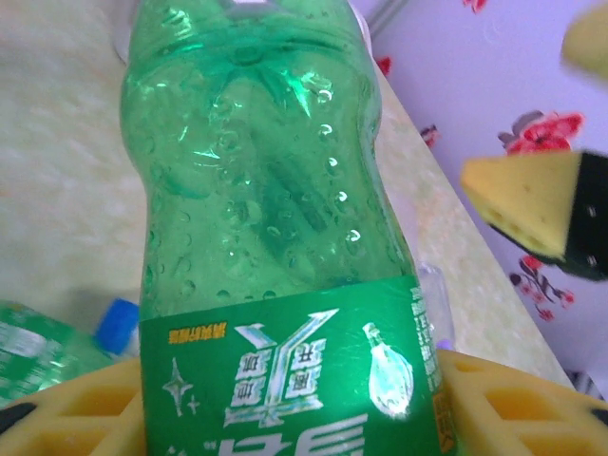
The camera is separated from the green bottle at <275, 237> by 0.062 meters.
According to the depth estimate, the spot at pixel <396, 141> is 0.593 meters from the camera.
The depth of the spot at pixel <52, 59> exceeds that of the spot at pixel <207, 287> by 0.244 meters.
